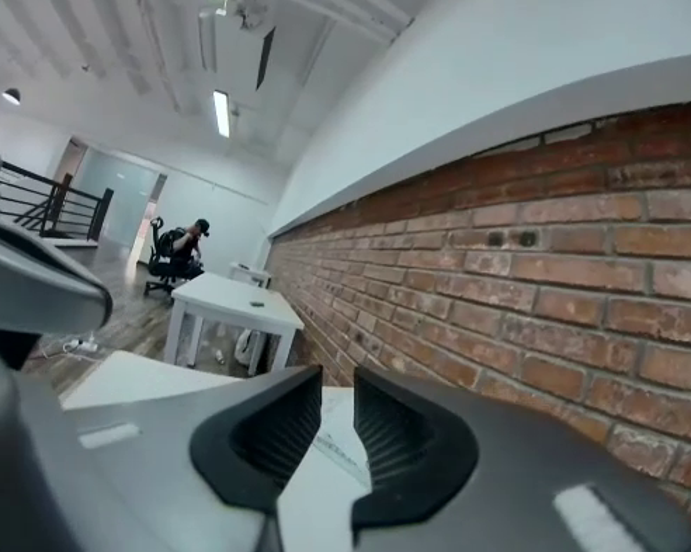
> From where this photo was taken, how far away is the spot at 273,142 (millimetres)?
About 3442mm from the camera.
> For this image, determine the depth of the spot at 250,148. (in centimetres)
It's roughly 373.1cm from the lens.
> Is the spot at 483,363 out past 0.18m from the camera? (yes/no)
Yes
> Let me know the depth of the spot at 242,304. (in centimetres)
The depth is 95.1cm.
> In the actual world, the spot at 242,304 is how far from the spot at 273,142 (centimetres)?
Best guess: 373.8cm.
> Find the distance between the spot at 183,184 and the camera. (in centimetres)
Somewhere near 337.5cm.
